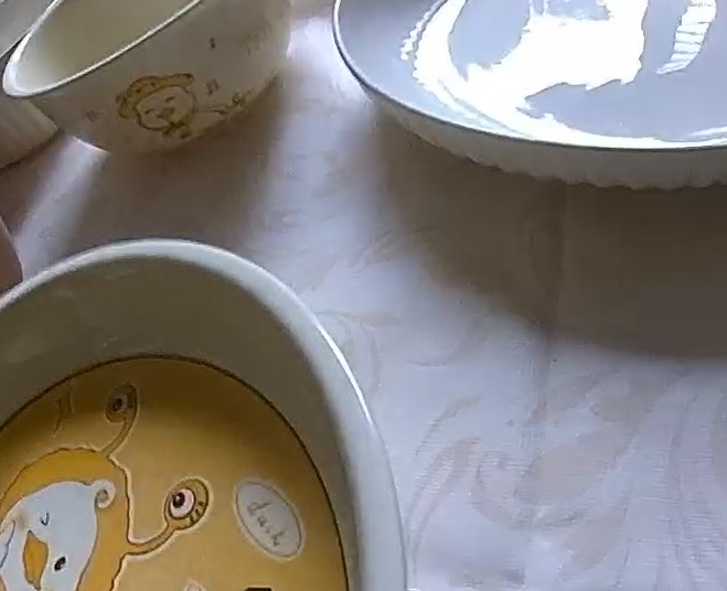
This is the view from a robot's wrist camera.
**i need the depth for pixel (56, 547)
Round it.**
It's 16 cm away.

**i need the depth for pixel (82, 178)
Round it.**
It's 26 cm away.

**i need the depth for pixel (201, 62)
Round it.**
It's 21 cm away.

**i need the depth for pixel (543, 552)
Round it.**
It's 13 cm away.

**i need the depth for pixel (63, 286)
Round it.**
It's 17 cm away.

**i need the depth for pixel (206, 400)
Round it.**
It's 16 cm away.

